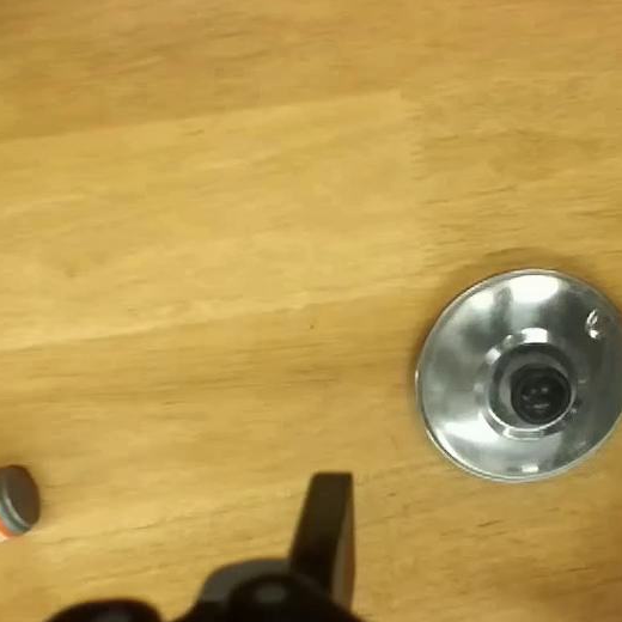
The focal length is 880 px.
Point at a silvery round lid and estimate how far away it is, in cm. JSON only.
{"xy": [526, 358], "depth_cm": 37.3}
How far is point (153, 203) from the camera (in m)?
0.345
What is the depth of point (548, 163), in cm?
35.6
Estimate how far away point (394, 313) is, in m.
0.372
